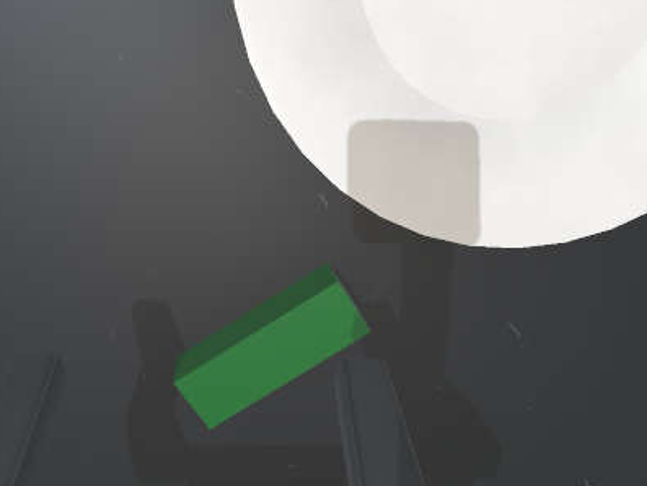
Prompt: Find the depth of pixel (15, 305).
Response: 18 centimetres

Prompt: Has the block at pixel (269, 346) got more than 30 centimetres of space between it and the camera? True or false?
Response: false

Prompt: Along the viewing direction, how far away is pixel (644, 48)?
Response: 19 centimetres

Prompt: Any idea how far pixel (502, 302) is from pixel (251, 468)?
Response: 11 centimetres

Prompt: is pixel (62, 75) further away than 20 centimetres from cam
True or false?
Response: false

Prompt: How far does pixel (502, 302) lie from the point of view of this shot?
Response: 22 centimetres

